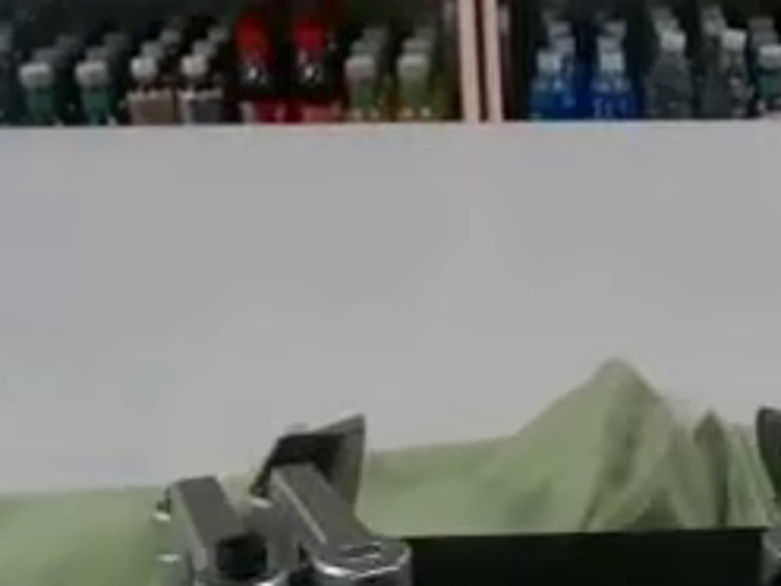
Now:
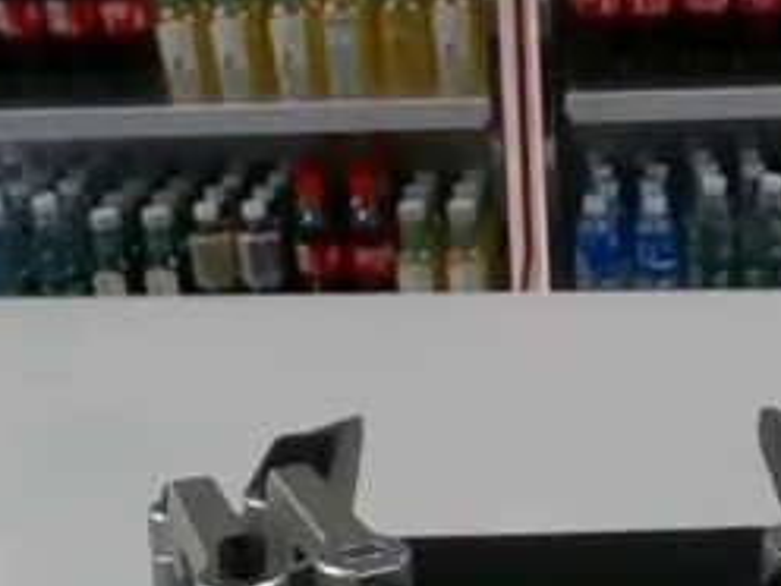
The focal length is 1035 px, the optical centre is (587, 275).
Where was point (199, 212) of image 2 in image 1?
[137, 69]
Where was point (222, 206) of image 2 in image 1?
[160, 62]
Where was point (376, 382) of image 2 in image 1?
[307, 208]
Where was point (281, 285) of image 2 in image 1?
hidden
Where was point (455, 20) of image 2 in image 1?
out of view
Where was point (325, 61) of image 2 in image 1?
out of view
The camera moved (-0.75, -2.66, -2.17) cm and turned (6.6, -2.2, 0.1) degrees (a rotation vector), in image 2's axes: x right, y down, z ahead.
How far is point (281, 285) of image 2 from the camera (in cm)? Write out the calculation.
Match in image 1: hidden, so can't triangulate
Depth ≈ 144.4 cm
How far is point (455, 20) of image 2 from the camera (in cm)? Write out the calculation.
Match in image 1: out of view, so can't triangulate
Depth ≈ 132.6 cm
